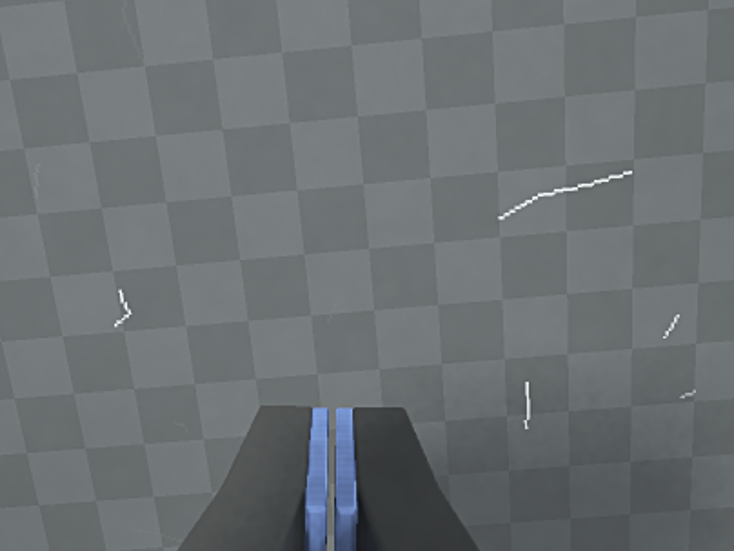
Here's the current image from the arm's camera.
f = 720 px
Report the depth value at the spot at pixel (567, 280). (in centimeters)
14.7 cm
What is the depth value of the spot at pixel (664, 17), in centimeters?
13.3 cm
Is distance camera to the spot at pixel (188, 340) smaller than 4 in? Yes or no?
no
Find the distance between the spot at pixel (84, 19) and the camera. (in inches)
5.1 in
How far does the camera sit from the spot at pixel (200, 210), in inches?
5.6 in
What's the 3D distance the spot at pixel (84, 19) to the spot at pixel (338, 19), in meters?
0.048 m
